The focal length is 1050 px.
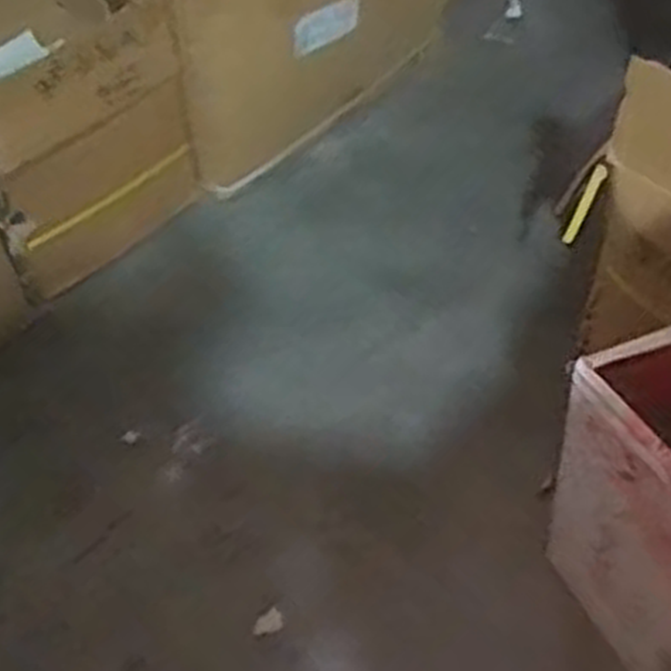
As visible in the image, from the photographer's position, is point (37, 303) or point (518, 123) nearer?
point (37, 303)

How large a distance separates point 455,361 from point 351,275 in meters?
0.248

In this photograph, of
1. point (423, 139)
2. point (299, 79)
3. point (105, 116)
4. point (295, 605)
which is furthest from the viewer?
point (423, 139)

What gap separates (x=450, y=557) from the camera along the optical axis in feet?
4.238

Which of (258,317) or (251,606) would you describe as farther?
(258,317)

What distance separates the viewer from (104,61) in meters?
1.449

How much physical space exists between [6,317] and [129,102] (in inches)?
14.79

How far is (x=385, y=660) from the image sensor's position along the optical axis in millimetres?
1257

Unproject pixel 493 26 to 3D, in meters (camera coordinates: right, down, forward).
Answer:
(0.315, -0.618, 2.077)

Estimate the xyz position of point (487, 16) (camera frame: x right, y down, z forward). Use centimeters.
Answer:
(30.5, -63.9, 207.8)

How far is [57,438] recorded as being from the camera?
147.0 cm

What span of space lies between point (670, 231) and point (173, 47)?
29.44 inches

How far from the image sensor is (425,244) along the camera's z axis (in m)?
1.678

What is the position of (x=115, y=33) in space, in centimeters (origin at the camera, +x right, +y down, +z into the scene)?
(-31.0, -42.5, 143.4)

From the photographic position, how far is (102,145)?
154.4 centimetres

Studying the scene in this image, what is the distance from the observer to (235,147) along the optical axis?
67.88 inches

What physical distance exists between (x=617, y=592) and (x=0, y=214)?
0.956m

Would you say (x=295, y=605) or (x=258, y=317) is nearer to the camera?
(x=295, y=605)

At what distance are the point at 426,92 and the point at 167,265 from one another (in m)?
0.628

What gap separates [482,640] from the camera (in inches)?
48.83

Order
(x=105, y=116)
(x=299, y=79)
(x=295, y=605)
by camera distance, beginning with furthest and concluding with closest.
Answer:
1. (x=299, y=79)
2. (x=105, y=116)
3. (x=295, y=605)

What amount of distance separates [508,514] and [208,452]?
1.366 feet

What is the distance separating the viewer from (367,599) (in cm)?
129.4
